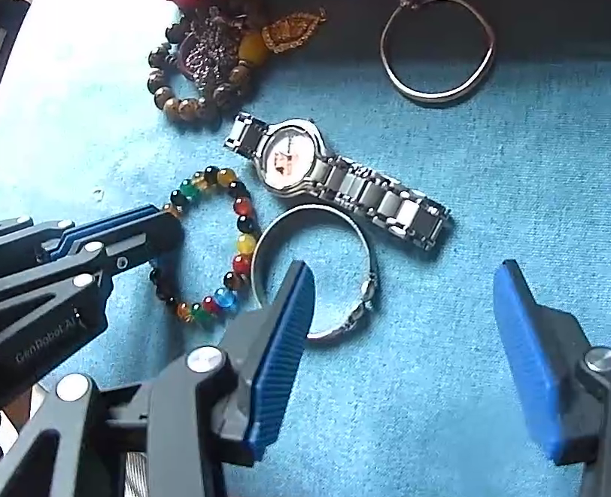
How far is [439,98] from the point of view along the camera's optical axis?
0.503 feet

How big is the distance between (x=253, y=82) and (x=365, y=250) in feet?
0.307

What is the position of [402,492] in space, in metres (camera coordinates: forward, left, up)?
(0.144, -0.029, -0.087)

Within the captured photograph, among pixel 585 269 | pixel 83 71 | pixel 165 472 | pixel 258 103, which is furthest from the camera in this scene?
pixel 83 71

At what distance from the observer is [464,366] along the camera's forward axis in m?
0.140

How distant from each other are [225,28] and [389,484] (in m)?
0.202

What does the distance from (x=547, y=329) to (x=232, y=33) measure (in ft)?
0.604

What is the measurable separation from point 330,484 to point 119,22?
28.5 centimetres

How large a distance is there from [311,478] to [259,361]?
0.328 feet

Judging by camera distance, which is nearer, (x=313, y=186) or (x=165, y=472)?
(x=165, y=472)

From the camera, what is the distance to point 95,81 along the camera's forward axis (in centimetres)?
26.1

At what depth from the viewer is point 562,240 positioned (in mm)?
130

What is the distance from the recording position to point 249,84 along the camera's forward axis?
19.5 centimetres

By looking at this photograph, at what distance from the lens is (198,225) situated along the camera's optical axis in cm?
20.0

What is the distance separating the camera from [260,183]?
0.187m

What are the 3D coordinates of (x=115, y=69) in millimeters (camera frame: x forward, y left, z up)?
(253, 122, 102)

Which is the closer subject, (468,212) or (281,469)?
(468,212)

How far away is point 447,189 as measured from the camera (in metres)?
0.150

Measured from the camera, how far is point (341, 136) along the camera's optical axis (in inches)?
6.77

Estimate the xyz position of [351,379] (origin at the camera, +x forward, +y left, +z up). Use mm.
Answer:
(158, -15, -47)

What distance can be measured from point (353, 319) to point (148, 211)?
10.6 centimetres

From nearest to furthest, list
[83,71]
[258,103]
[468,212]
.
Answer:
[468,212], [258,103], [83,71]

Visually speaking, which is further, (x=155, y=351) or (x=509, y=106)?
(x=155, y=351)
